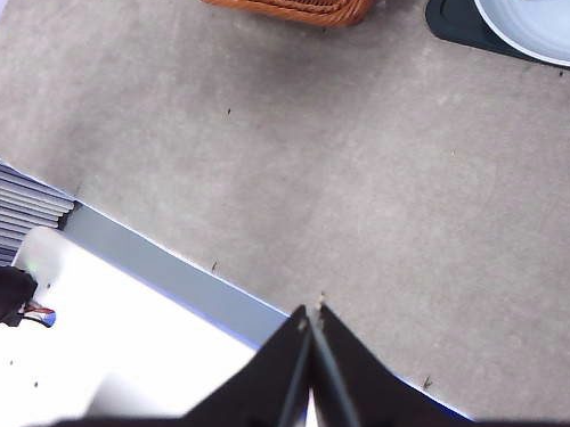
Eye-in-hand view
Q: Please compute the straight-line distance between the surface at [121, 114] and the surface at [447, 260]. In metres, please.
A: About 0.408 metres, straight-line.
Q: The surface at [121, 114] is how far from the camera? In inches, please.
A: Approximately 23.7 inches.
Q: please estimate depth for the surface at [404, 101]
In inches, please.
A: About 16.9 inches from the camera.
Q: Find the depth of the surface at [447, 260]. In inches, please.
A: 14.9 inches or so.
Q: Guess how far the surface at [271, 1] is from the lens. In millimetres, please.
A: Roughly 442 millimetres from the viewpoint.
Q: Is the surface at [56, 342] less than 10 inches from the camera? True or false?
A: false
